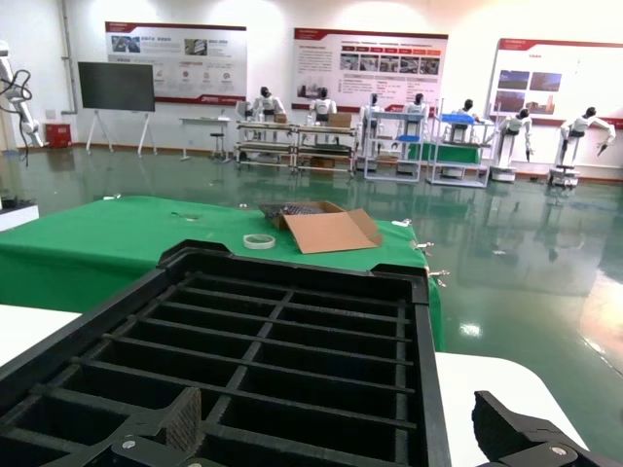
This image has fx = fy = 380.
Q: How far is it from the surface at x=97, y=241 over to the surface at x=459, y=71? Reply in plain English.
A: A straight line from the surface at x=97, y=241 to the surface at x=459, y=71 would be 6317 mm long.
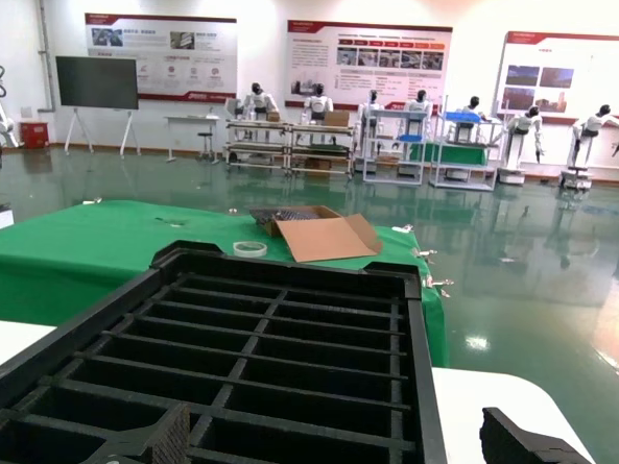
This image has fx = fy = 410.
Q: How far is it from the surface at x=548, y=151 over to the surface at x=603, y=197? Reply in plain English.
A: A straight line from the surface at x=548, y=151 to the surface at x=603, y=197 would be 1061 mm long.
